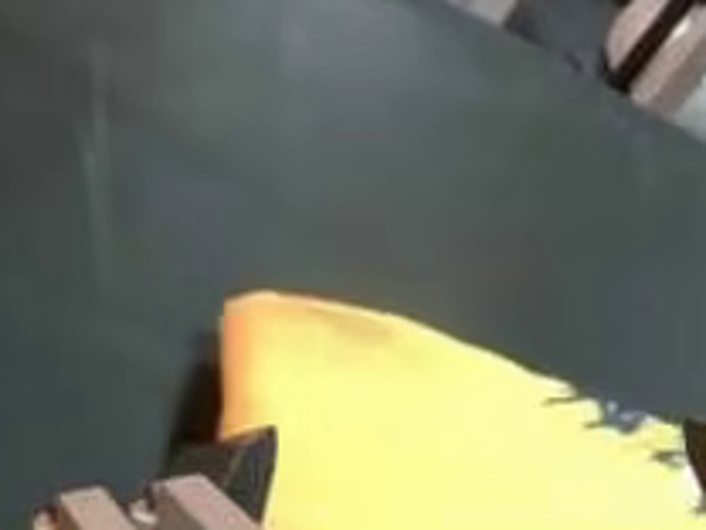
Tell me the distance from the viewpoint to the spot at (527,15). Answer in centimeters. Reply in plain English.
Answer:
The distance between the lens and the spot at (527,15) is 311 cm.
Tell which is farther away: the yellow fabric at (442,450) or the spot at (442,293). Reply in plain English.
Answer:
Depth comparison of the yellow fabric at (442,450) and the spot at (442,293): the farther is the spot at (442,293).
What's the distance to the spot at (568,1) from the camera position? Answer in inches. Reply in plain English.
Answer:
The spot at (568,1) sits 134 in from the camera.
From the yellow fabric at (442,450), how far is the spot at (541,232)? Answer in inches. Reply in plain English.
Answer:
Taking depth into account, the yellow fabric at (442,450) and the spot at (541,232) are 8 in apart.
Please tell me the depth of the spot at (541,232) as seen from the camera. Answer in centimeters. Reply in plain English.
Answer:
In this image, the depth of the spot at (541,232) is roughly 47 cm.
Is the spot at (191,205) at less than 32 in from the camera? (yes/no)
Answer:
Yes.
